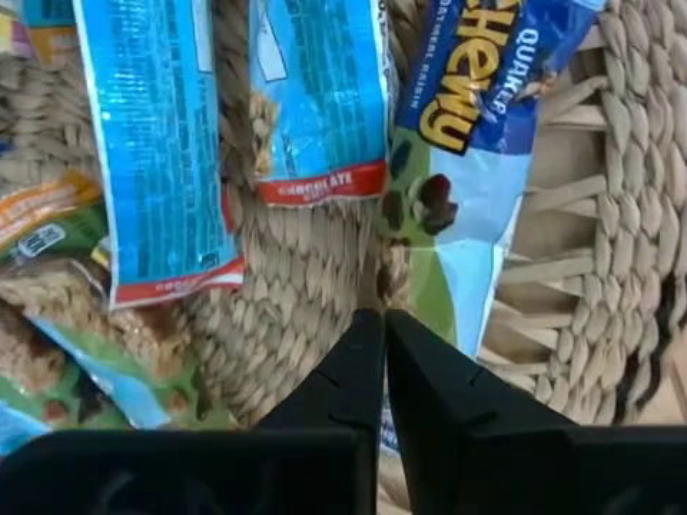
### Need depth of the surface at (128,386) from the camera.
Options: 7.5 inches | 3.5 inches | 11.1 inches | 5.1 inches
5.1 inches

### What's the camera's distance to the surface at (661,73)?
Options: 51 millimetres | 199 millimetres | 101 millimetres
101 millimetres

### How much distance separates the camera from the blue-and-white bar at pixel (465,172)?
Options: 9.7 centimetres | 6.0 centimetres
9.7 centimetres

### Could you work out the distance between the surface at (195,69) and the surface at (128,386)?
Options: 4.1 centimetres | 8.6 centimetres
8.6 centimetres

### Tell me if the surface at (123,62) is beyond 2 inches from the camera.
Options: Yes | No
Yes

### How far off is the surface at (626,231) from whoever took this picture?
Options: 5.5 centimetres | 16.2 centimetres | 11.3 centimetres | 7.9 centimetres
11.3 centimetres

